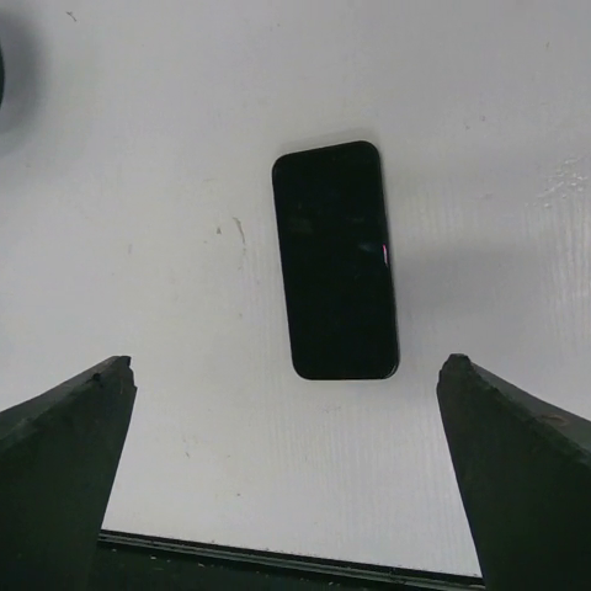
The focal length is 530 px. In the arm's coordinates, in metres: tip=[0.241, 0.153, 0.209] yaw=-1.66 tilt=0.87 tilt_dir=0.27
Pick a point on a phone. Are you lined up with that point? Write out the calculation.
Phone: pixel (329, 202)
Spot straight below the gripper: (400, 299)
Error right in the image ~ -0.046 m
Error up in the image ~ 0.061 m
Image right, in the arm's axes = (cos(yaw), sin(yaw)) = (cos(-1.66), sin(-1.66)) = (-0.089, -0.996)
Image up, in the arm's axes = (-sin(yaw), cos(yaw)) = (0.996, -0.089)
Move = error right * image right + error up * image up = -0.046 * (-0.089, -0.996) + 0.061 * (0.996, -0.089) = (0.065, 0.040) m
New position = tip + move = (0.241, 0.153) + (0.065, 0.040) = (0.306, 0.193) m
Length of the move = sqrt(0.065**2 + 0.040**2) = 0.076 m
Lined up (within 0.02 m)? 0.076 >= 0.02, so no
